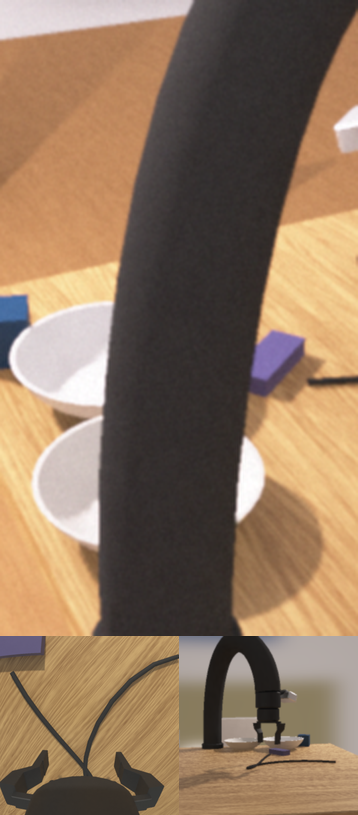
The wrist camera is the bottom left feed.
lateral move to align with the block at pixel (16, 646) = Left: 8.2 centimeters.
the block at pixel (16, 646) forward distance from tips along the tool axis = 3.9 centimeters.
